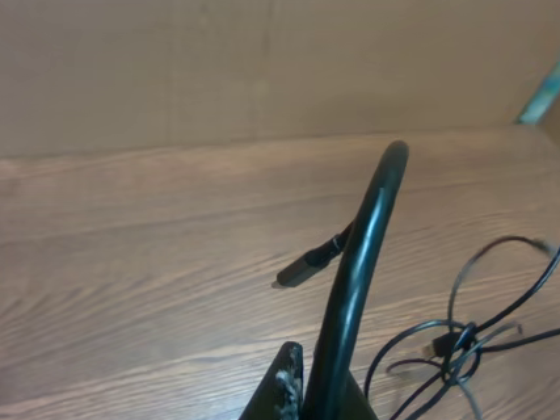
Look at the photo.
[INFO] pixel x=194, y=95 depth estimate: 27.3 in.
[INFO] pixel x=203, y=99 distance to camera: 27.7 in.
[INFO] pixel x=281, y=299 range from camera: 22.5 in.
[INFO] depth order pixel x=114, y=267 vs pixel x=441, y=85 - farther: Pixel x=441, y=85.
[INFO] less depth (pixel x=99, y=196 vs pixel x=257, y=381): Pixel x=257, y=381.
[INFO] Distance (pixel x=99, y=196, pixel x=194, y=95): 8.4 in.
